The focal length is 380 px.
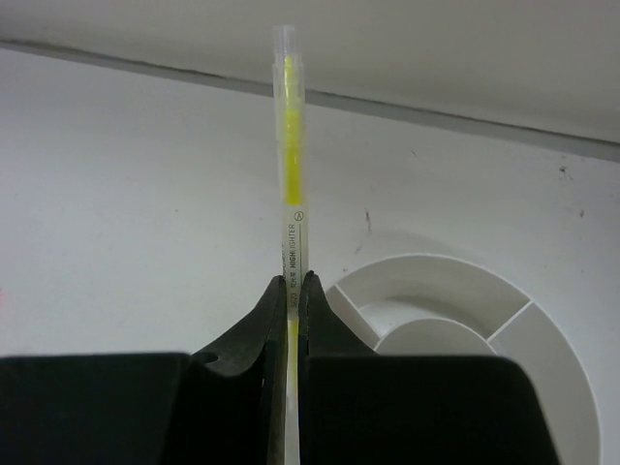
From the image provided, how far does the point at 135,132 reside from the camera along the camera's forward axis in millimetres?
428

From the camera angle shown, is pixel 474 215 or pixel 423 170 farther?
pixel 423 170

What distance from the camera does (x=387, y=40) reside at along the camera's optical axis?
346 millimetres

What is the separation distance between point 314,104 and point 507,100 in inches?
7.50

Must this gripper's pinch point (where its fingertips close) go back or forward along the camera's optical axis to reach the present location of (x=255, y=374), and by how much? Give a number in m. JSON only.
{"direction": "back", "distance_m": 0.092}

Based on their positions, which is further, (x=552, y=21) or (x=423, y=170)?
(x=423, y=170)

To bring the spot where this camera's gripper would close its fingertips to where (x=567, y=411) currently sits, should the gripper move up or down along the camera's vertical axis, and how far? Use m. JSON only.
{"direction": "down", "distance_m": 0.070}

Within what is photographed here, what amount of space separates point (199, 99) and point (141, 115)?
0.226 feet

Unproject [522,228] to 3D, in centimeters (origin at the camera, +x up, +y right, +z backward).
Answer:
(0.6, 17.4, -31.4)

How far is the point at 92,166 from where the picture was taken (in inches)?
16.19

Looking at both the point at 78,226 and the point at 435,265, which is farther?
the point at 78,226

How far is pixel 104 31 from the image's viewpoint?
477mm

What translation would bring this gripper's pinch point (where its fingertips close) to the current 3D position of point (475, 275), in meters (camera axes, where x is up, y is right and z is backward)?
(-0.003, 0.094, -0.059)

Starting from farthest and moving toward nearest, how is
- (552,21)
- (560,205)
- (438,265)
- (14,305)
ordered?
(14,305), (560,205), (552,21), (438,265)

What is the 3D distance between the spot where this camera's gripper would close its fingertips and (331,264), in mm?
173

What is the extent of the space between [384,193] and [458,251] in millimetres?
83

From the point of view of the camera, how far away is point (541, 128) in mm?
367

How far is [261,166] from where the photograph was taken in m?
0.380

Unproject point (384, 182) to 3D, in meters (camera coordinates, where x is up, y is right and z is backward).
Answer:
(0.048, 0.066, -0.352)

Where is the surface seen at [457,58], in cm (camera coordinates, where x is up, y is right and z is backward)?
(15.7, 12.9, -33.7)

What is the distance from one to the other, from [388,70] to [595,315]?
0.275 metres

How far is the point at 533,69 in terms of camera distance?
0.320 meters

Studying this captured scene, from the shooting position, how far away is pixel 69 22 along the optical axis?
1.599 feet

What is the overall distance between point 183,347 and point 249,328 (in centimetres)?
23.9

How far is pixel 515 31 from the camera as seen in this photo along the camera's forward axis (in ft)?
0.977

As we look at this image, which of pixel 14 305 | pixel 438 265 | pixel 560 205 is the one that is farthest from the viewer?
pixel 14 305

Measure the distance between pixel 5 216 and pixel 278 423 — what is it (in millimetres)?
454
